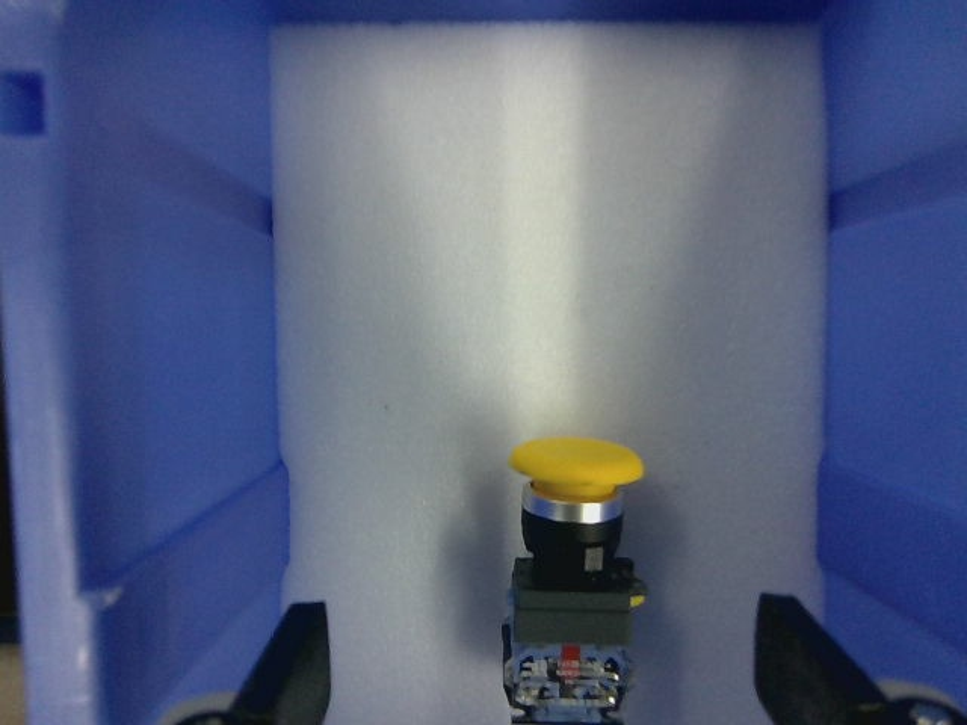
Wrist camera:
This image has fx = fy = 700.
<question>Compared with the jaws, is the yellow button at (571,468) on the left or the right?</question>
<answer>Right</answer>
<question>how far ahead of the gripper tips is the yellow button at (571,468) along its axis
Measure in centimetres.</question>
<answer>Approximately 4.4cm</answer>
